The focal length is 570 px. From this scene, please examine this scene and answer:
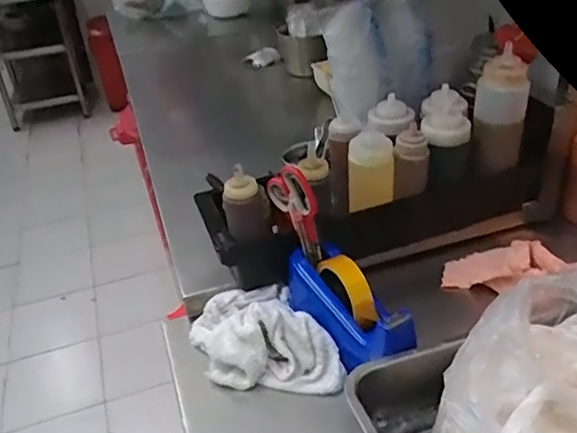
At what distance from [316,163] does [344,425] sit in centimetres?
32.0

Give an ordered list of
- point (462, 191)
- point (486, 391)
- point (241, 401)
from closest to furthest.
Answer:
point (486, 391) < point (241, 401) < point (462, 191)

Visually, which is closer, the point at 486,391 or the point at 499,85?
the point at 486,391

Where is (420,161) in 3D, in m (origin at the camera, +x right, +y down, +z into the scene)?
(0.183, -0.076, 0.790)

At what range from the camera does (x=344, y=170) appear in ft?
2.602

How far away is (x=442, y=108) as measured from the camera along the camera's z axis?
2.542ft

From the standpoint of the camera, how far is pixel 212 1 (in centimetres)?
233.9

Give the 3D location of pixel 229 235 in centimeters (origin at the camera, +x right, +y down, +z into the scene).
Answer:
(-7.8, 2.4, 74.9)

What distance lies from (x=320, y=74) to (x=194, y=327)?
32.86 inches

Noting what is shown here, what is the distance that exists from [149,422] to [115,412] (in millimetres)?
150

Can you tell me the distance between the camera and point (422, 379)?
0.624 metres

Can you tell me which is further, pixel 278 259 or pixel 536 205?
pixel 536 205

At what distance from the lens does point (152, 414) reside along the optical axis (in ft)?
5.796

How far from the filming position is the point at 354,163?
784 millimetres

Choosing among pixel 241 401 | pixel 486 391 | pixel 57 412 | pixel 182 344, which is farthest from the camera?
pixel 57 412

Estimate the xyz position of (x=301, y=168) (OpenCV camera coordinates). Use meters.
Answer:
(0.017, -0.062, 0.740)

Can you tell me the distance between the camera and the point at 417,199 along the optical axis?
0.817 m

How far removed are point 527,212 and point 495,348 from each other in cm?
53.3

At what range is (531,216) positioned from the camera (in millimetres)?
912

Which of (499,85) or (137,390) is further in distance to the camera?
(137,390)

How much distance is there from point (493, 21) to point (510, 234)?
349 millimetres

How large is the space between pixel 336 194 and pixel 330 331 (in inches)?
7.56

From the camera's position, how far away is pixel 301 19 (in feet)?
5.194
